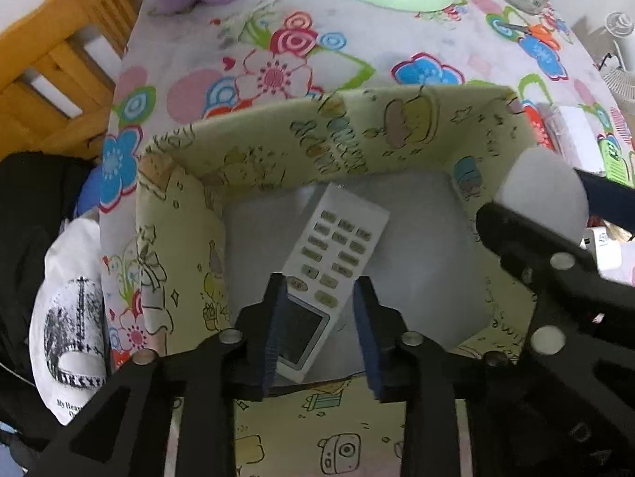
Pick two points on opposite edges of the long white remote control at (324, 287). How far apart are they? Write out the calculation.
Physical span ≈ 4.3 cm
Edges: (284, 265), (348, 300)
Span in the image = √((348 − 284)² + (300 − 265)²) = 73 px
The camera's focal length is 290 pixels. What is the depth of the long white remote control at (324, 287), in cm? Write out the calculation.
Distance from the camera = focal length × physical span ÷ span in the image = 290 × 4.3 ÷ 73 = 17.1 cm
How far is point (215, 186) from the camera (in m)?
0.162
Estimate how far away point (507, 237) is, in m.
0.083
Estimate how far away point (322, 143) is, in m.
0.140
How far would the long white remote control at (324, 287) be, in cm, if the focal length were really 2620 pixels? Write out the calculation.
Distance from the camera = focal length × physical span ÷ span in the image = 2620 × 4.3 ÷ 73 = 154.3 cm
